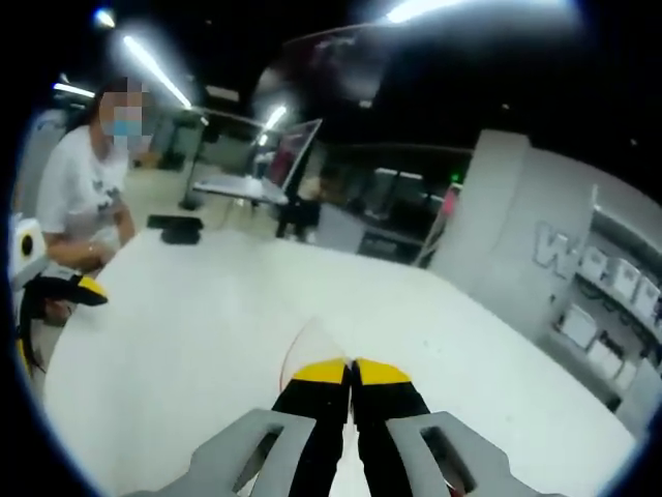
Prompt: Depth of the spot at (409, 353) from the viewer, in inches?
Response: 13.8 inches

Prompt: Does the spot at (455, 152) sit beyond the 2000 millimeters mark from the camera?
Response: yes

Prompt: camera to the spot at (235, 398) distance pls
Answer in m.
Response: 0.165 meters

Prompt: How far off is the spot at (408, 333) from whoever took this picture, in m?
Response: 0.416 meters

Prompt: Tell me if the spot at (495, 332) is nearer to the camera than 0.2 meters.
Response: no

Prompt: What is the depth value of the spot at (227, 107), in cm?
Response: 275.9 centimeters

